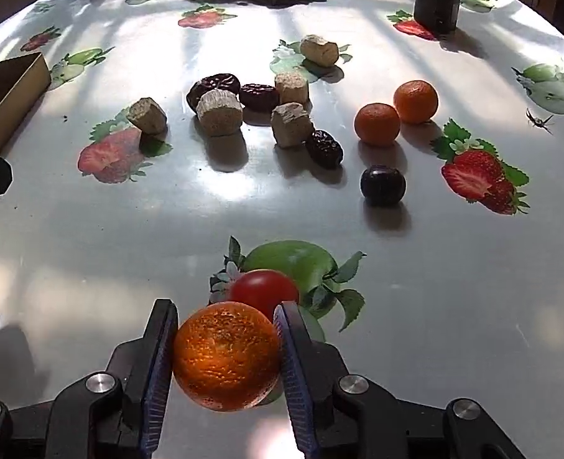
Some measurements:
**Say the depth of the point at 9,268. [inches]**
7.7

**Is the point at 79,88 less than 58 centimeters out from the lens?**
Yes

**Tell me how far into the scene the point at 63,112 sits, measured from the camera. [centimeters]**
29.9

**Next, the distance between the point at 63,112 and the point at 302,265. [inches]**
10.4

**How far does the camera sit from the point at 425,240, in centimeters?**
20.8

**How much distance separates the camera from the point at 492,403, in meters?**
0.150

